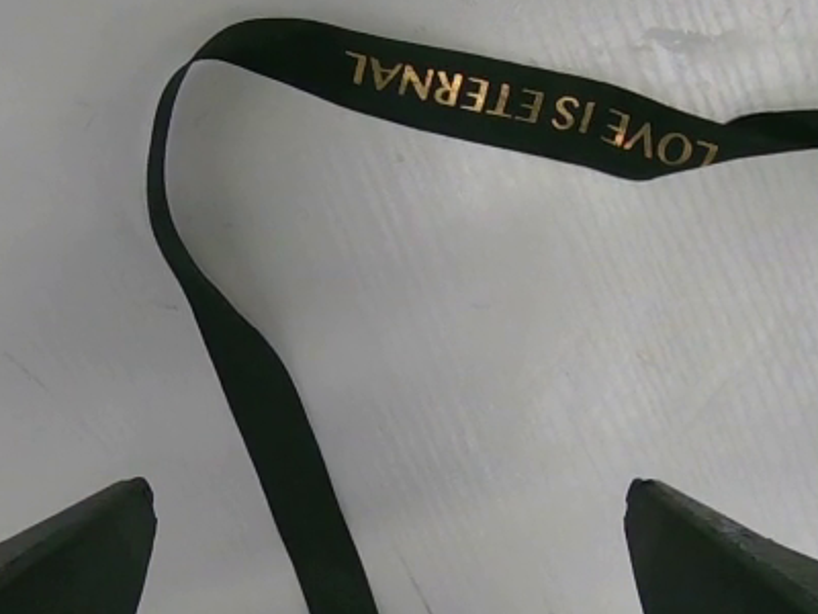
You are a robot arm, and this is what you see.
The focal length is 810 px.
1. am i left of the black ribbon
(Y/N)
Y
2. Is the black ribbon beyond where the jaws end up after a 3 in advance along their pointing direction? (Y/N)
Y
